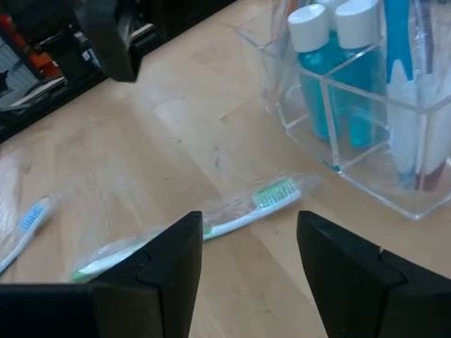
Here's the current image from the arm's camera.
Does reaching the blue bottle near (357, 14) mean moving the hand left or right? Hmm, right.
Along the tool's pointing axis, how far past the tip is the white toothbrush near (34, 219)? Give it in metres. Estimated 0.159 metres.
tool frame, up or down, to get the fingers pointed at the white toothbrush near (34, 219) Move down.
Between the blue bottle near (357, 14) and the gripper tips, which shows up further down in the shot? In the shot, the gripper tips appear further down.
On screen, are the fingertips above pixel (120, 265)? Yes.
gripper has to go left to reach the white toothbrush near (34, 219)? yes
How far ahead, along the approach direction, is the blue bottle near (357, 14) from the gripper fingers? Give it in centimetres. 8.2 centimetres forward.
